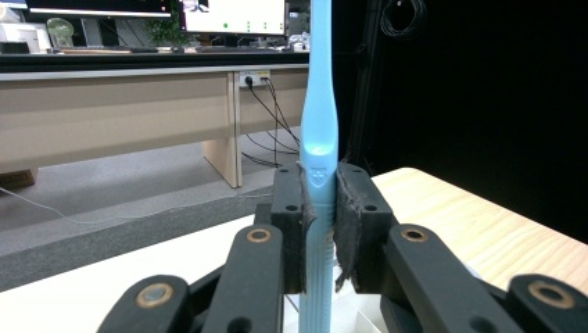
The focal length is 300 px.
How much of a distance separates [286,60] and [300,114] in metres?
0.500

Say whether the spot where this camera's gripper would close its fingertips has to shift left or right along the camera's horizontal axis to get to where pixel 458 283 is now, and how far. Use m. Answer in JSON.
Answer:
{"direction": "right", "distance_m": 0.021}

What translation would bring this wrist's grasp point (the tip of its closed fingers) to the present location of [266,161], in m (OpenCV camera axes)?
(-0.207, -0.046, 2.079)

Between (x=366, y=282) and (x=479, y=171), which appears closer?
(x=366, y=282)

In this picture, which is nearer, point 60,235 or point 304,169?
point 304,169

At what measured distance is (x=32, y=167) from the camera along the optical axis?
1238mm

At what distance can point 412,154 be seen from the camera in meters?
1.274

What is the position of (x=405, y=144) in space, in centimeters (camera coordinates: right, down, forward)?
(48.0, -9.4, 129.6)

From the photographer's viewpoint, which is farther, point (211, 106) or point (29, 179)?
point (29, 179)

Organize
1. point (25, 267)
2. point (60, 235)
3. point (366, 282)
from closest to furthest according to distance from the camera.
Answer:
point (366, 282) → point (25, 267) → point (60, 235)

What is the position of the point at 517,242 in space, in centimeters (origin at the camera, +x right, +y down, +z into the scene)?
(30.7, 10.3, 41.0)

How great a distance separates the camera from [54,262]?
123.7 centimetres

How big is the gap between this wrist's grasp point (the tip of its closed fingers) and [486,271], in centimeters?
34.7

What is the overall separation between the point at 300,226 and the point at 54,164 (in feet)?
5.156

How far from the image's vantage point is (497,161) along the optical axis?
3.268 ft

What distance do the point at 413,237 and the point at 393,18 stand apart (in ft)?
4.352

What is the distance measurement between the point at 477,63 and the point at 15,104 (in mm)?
1657

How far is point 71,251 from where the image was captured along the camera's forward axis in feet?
4.249

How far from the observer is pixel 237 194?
178.0cm

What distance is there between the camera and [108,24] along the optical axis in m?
1.758

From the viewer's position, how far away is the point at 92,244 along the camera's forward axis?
1342 millimetres

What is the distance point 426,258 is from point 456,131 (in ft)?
3.870

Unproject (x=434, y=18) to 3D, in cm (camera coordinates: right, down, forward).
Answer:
(50.7, -53.4, 107.7)

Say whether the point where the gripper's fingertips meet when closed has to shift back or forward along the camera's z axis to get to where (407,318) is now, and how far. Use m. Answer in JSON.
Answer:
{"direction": "back", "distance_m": 0.046}

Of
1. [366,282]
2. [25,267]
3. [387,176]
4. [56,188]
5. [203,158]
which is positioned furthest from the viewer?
[203,158]

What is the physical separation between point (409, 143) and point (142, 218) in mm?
1342

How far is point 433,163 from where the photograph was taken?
3.930 ft
